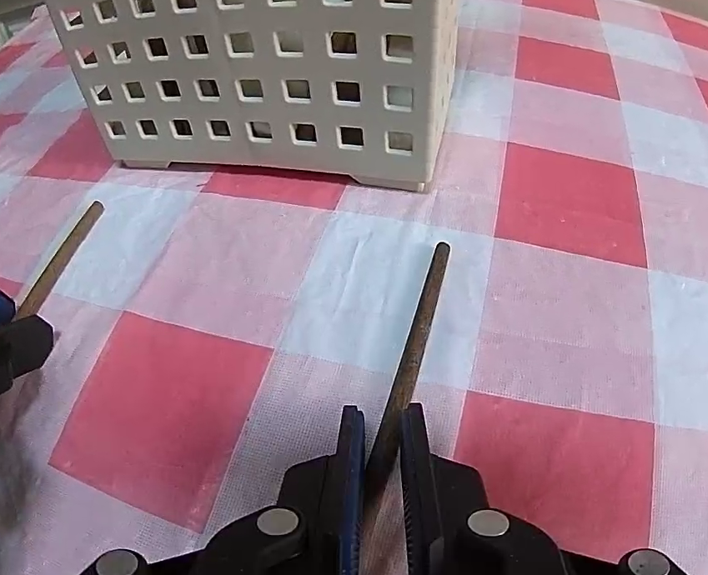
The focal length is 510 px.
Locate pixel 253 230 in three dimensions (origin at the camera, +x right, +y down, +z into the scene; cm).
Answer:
(-3.6, -2.0, 18.1)

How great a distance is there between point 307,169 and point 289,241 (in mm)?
31

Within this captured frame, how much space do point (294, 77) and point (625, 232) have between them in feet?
0.421

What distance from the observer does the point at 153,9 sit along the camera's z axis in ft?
0.486

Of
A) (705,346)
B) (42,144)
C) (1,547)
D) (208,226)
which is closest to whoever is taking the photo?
(1,547)

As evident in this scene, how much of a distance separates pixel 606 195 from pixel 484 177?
0.162 ft

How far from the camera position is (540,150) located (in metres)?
0.200

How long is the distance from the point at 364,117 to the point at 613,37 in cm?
22.3

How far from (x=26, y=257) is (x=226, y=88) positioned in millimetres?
110

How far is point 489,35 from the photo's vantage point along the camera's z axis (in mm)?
271

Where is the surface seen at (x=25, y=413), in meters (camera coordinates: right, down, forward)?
(-0.109, 0.040, 0.141)

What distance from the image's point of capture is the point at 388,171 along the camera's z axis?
0.181m

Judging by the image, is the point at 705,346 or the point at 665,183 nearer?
the point at 705,346

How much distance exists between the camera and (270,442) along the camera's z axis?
133 mm

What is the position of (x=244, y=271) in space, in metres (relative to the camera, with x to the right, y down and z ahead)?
(-0.037, -0.005, 0.170)

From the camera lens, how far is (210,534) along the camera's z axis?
11.7 centimetres

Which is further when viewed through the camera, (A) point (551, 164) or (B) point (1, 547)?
(A) point (551, 164)

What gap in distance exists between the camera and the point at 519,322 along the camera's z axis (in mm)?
150

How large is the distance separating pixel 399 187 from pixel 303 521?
0.137 metres

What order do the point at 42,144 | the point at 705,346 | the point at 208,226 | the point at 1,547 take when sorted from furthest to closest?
1. the point at 42,144
2. the point at 208,226
3. the point at 705,346
4. the point at 1,547

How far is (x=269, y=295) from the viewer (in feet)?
0.535

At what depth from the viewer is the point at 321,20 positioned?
13.8cm

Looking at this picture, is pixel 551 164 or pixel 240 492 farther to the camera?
pixel 551 164
